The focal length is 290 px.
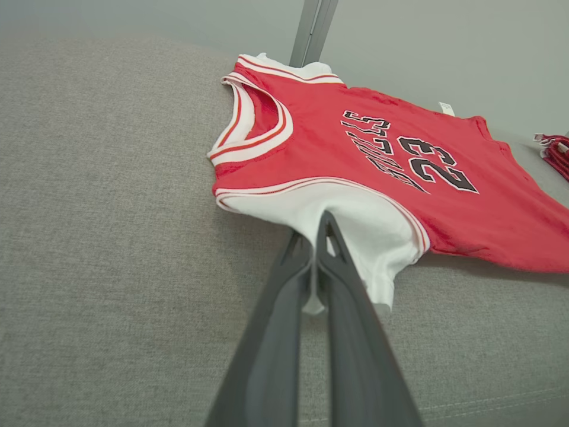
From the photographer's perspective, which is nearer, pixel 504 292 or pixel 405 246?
pixel 405 246

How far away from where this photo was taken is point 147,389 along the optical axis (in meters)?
0.151

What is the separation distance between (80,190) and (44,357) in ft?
0.341

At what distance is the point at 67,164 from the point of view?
0.694 ft

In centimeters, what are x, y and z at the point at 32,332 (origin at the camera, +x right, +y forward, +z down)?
(-12.7, 15.1, 6.0)

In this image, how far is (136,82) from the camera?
30.2 cm

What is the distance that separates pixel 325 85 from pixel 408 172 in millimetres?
188

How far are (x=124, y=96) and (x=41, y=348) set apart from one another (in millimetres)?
224

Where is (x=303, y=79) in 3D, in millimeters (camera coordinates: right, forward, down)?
(26, 398, -189)

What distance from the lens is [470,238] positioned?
0.239 metres

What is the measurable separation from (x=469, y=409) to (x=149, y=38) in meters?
0.529

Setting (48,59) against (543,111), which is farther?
(543,111)

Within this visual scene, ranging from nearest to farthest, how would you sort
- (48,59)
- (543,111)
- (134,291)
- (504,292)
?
(134,291) < (504,292) < (48,59) < (543,111)

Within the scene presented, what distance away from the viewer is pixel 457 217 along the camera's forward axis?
10.46 inches

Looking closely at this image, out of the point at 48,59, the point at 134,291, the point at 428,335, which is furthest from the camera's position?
the point at 48,59

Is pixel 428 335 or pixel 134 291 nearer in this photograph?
pixel 134 291

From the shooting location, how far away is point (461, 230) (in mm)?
245

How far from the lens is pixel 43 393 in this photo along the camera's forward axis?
0.140 meters

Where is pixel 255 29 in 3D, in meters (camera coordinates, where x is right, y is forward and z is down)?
(-0.070, 0.691, -0.448)

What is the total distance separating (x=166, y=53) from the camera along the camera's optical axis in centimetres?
37.0

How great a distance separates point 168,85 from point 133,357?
0.877 feet

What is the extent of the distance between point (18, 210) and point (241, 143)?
15.5 centimetres

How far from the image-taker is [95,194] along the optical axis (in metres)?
0.202
